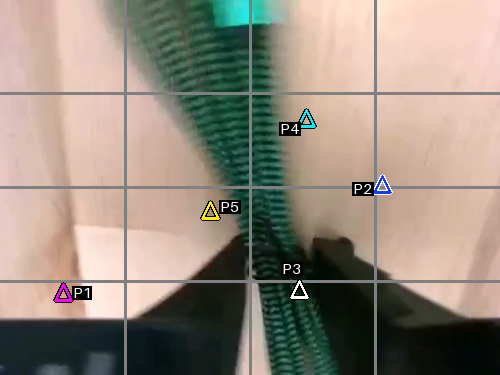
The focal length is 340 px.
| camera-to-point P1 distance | 12 cm |
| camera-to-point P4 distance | 9 cm |
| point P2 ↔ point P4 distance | 3 cm |
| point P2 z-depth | 10 cm |
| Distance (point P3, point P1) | 9 cm |
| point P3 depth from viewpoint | 10 cm |
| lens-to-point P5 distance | 10 cm |
